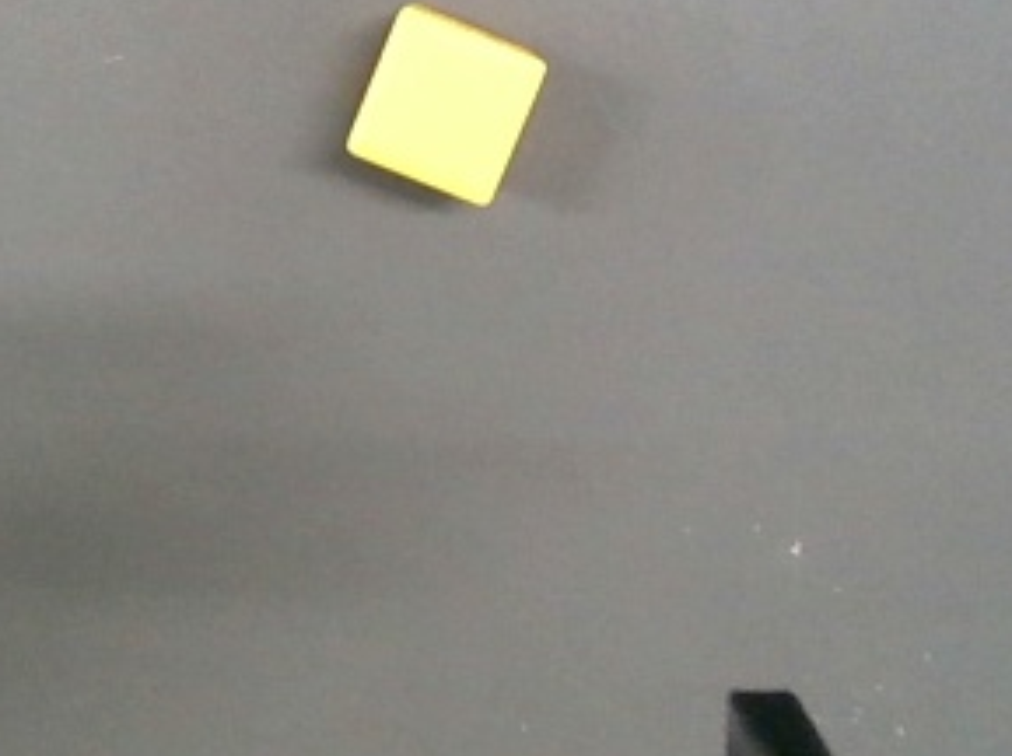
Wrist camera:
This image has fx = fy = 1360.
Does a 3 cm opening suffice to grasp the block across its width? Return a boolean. false
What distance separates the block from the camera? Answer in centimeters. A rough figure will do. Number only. 43
